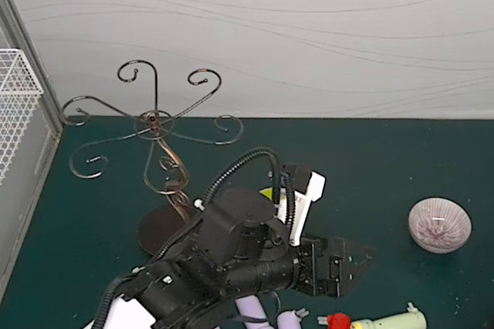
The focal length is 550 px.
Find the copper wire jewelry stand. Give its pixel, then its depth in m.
(165, 233), 1.019 m
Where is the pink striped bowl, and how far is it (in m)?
(442, 225), 1.046 m
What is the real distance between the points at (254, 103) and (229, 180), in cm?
71.3
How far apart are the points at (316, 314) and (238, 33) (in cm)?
55.8
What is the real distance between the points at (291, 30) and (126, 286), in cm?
70.7
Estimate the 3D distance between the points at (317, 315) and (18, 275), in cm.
54.5
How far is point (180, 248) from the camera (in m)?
0.58
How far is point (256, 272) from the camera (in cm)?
59.9
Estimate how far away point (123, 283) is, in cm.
53.3
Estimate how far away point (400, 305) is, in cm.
93.9
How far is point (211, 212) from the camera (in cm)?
54.6
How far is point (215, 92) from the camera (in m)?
0.82
